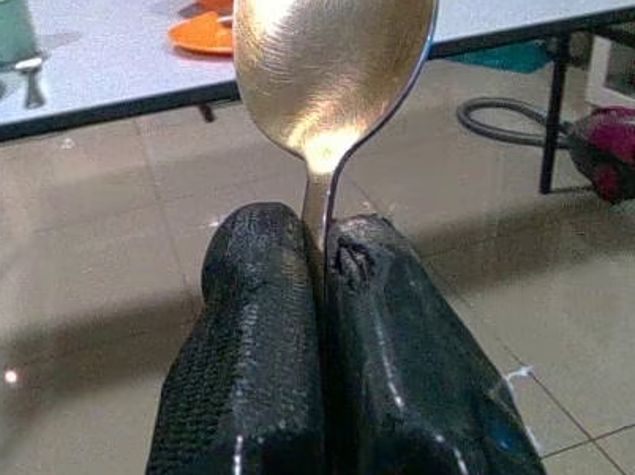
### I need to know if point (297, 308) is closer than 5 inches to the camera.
yes

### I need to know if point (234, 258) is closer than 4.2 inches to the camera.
yes

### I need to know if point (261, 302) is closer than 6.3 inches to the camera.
yes

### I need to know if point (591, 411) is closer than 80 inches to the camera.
yes

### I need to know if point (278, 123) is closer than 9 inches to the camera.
yes

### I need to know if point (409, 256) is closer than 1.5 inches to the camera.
no

